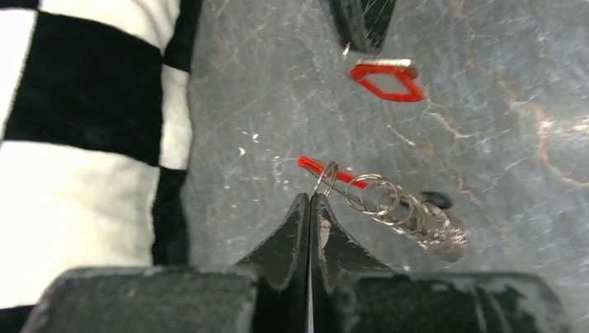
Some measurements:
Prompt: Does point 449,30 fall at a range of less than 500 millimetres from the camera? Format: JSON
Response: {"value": true}

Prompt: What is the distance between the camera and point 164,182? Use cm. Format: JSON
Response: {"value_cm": 44.0}

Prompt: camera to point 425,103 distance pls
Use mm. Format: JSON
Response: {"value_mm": 319}

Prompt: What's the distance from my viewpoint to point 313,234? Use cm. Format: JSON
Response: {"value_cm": 10.3}

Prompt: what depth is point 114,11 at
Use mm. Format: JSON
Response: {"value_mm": 421}

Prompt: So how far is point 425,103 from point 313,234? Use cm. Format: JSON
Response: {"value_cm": 25.6}

